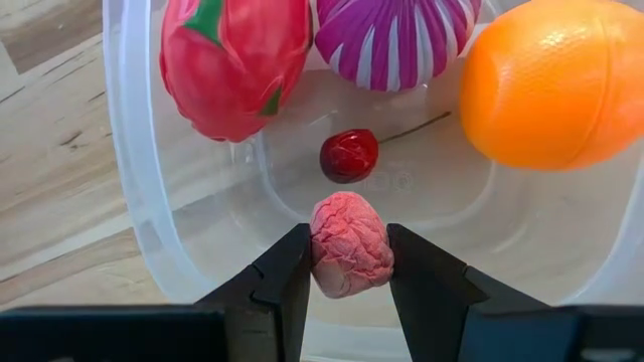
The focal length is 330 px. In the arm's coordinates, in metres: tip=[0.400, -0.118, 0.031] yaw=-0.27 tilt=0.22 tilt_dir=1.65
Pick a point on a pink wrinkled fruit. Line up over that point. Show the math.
Pink wrinkled fruit: at (350, 246)
Spot straight below the gripper: (354, 240)
Error right in the image ≈ -0.001 m
Error up in the image ≈ 0.004 m
Image right, in the arm's axes = (cos(yaw), sin(yaw)) = (cos(-0.27), sin(-0.27)) = (0.964, -0.267)
Image up, in the arm's axes = (-sin(yaw), cos(yaw)) = (0.267, 0.964)
Move = error right * image right + error up * image up = -0.001 * (0.964, -0.267) + 0.004 * (0.267, 0.964) = (0.000, 0.004) m
Target = tip + move = (0.400, -0.118) + (0.000, 0.004) = (0.400, -0.114) m
Length of the move = sqrt(0.000^2 + 0.004^2) = 0.004 m
Lined up to begin with (within 0.02 m)? 0.004 < 0.02, so yes
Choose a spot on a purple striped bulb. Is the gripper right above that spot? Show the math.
Purple striped bulb: at (395, 40)
Spot straight below the gripper: (354, 240)
Error right in the image ≈ 0.011 m
Error up in the image ≈ 0.061 m
Image right, in the arm's axes = (cos(yaw), sin(yaw)) = (cos(-0.27), sin(-0.27)) = (0.964, -0.267)
Image up, in the arm's axes = (-sin(yaw), cos(yaw)) = (0.267, 0.964)
Move = error right * image right + error up * image up = 0.011 * (0.964, -0.267) + 0.061 * (0.267, 0.964) = (0.027, 0.056) m
Target = tip + move = (0.400, -0.118) + (0.027, 0.056) = (0.427, -0.062) m
Length of the move = sqrt(0.027^2 + 0.056^2) = 0.062 m
Lined up (within 0.02 m)? 0.062 >= 0.02, so no
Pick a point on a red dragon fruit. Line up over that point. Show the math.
Red dragon fruit: at (233, 61)
Spot straight below the gripper: (354, 240)
Error right in the image ≈ -0.034 m
Error up in the image ≈ 0.057 m
Image right, in the arm's axes = (cos(yaw), sin(yaw)) = (cos(-0.27), sin(-0.27)) = (0.964, -0.267)
Image up, in the arm's axes = (-sin(yaw), cos(yaw)) = (0.267, 0.964)
Move = error right * image right + error up * image up = -0.034 * (0.964, -0.267) + 0.057 * (0.267, 0.964) = (-0.018, 0.064) m
Target = tip + move = (0.400, -0.118) + (-0.018, 0.064) = (0.382, -0.054) m
Length of the move = sqrt((-0.018)^2 + 0.064^2) = 0.066 m
Lined up to begin with (within 0.02 m)? 0.066 >= 0.02, so no
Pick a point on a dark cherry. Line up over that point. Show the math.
Dark cherry: at (350, 156)
Spot straight below the gripper: (354, 240)
Error right in the image ≈ -0.001 m
Error up in the image ≈ 0.028 m
Image right, in the arm's axes = (cos(yaw), sin(yaw)) = (cos(-0.27), sin(-0.27)) = (0.964, -0.267)
Image up, in the arm's axes = (-sin(yaw), cos(yaw)) = (0.267, 0.964)
Move = error right * image right + error up * image up = -0.001 * (0.964, -0.267) + 0.028 * (0.267, 0.964) = (0.007, 0.027) m
Target = tip + move = (0.400, -0.118) + (0.007, 0.027) = (0.407, -0.091) m
Length of the move = sqrt(0.007^2 + 0.027^2) = 0.028 m
Lined up to begin with (within 0.02 m)? 0.028 >= 0.02, so no
